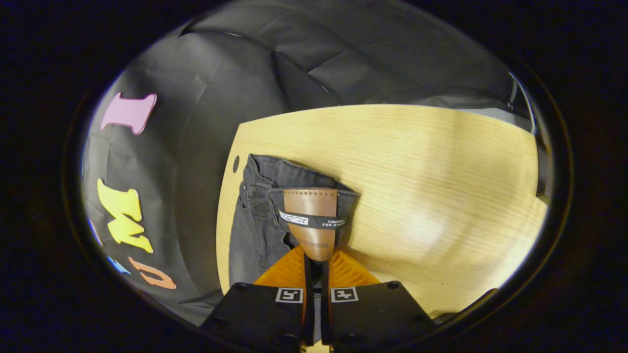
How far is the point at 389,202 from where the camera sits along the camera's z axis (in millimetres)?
120

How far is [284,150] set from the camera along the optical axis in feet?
0.790

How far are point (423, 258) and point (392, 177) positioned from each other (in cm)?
8.3

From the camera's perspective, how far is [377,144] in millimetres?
135

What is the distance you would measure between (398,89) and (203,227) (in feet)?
3.860

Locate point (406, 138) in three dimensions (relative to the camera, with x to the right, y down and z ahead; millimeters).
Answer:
(79, -41, 115)

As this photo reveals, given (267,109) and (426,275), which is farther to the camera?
(267,109)

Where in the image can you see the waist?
(265, 196)

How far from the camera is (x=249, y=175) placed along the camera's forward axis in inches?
11.54

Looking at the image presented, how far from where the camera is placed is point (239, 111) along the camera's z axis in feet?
1.643

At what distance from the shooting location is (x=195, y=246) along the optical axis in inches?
19.61

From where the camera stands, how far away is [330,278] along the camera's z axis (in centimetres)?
8.5

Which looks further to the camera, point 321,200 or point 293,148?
point 293,148

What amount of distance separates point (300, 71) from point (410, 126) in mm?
704

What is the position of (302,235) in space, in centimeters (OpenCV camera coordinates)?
(-1.0, 4.9, 11.8)

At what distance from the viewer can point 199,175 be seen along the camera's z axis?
1.545ft

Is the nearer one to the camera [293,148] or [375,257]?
[375,257]

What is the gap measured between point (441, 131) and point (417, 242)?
10.3 centimetres
